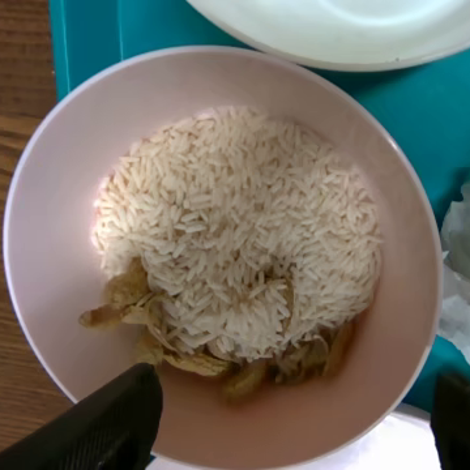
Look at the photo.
### how far to strafe and how far to raise or lower to aim at the pale pink bowl at x=35, y=248
Options: left by 8 cm and up by 1 cm | right by 8 cm and up by 1 cm
left by 8 cm and up by 1 cm

### find the forward offset of the pale pink bowl at x=35, y=248 from the fingertips along the approach axis
Options: 4 cm | 14 cm | 7 cm
4 cm

